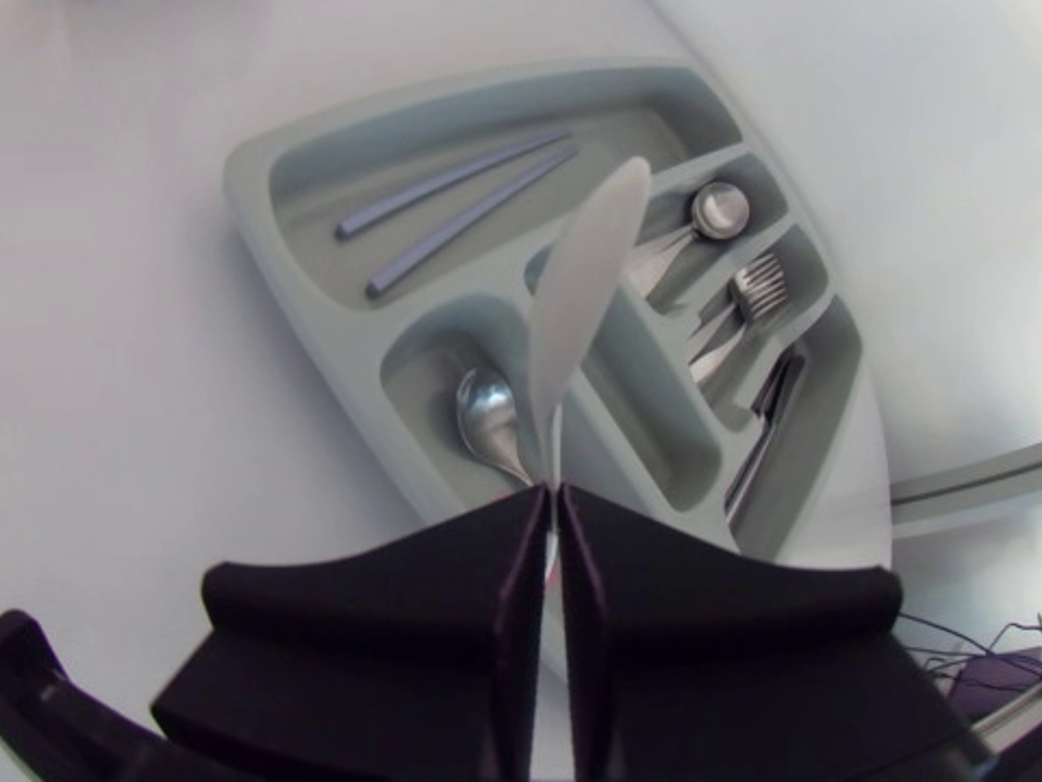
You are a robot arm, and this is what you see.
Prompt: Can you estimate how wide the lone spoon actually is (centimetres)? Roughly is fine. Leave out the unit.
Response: 2

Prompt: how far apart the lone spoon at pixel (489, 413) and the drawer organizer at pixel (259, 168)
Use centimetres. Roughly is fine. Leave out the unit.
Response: 13

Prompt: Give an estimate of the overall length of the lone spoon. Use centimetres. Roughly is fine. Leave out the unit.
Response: 4

